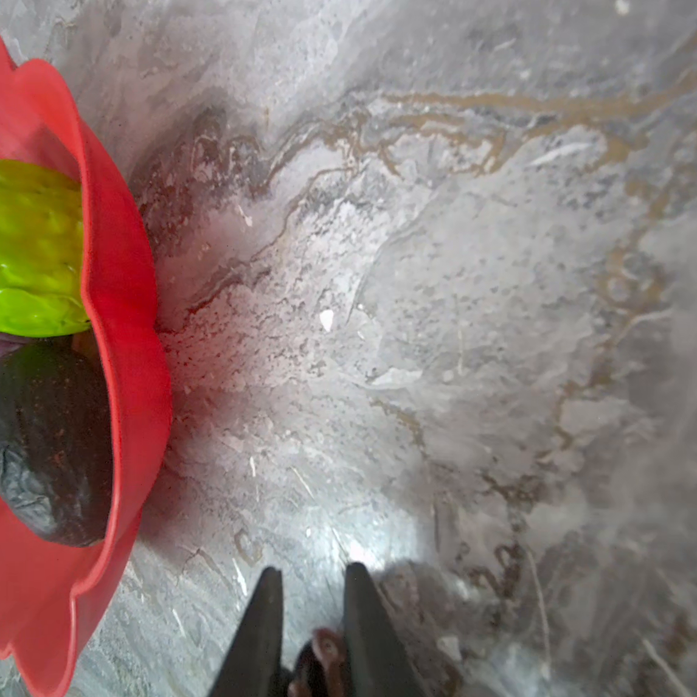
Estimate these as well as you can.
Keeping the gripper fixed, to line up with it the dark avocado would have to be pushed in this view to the right.
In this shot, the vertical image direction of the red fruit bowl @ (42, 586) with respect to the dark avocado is down.
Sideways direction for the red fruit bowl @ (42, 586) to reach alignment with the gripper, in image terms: right.
